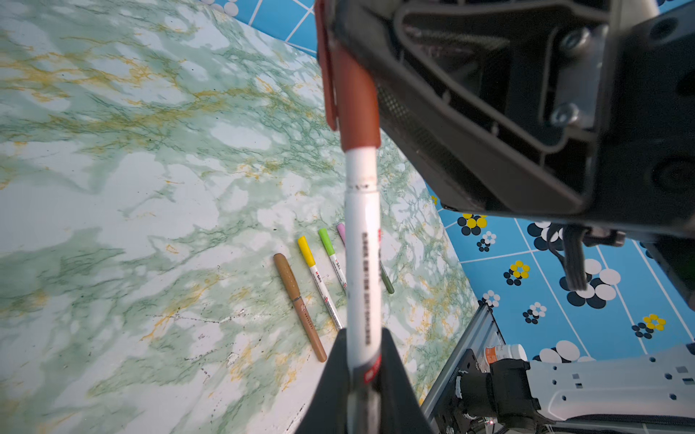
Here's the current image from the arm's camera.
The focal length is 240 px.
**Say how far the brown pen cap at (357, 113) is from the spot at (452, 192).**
Roughly 51 millimeters.

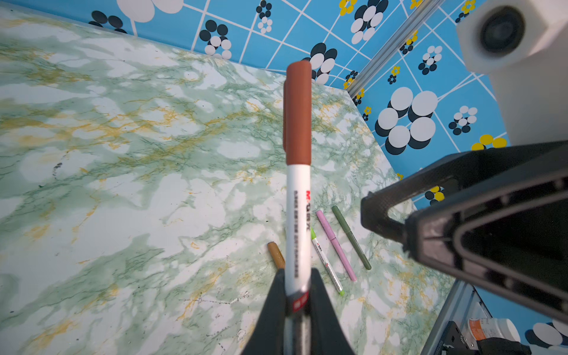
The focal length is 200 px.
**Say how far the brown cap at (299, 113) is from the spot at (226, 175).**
Roughly 289 millimeters.

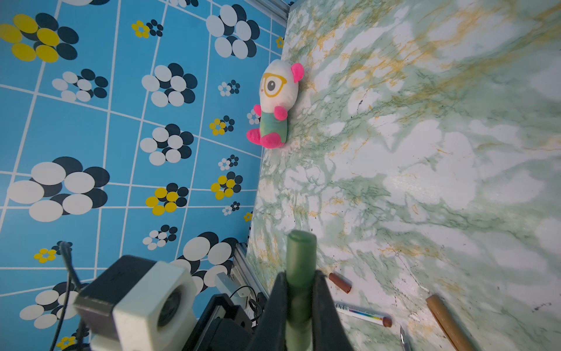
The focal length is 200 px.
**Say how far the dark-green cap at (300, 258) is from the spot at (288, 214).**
Roughly 386 millimeters.

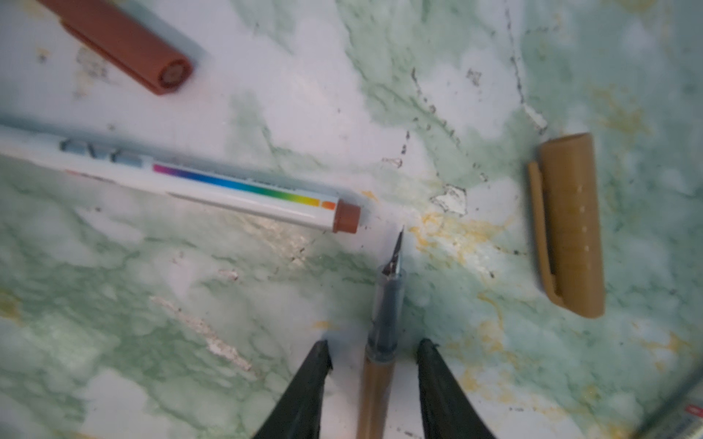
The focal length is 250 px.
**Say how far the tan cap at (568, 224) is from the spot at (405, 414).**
Roughly 94 millimeters.

